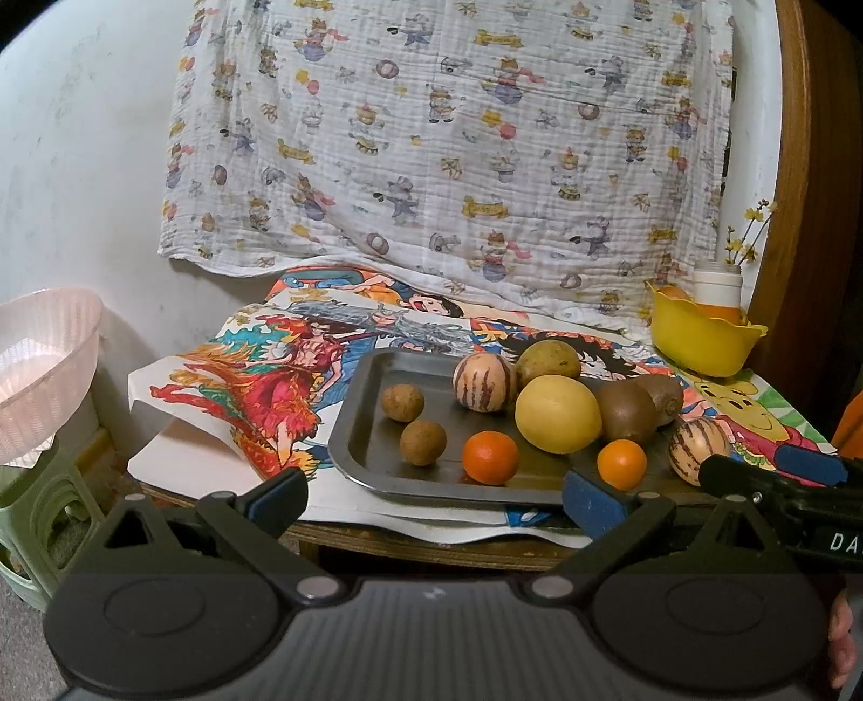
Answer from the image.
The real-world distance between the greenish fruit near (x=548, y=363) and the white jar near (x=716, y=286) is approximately 352 mm.
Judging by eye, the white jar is 460 mm from the camera.
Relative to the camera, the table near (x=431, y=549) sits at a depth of 196 mm.
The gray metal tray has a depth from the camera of 255 mm.
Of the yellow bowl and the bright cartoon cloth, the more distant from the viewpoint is the yellow bowl.
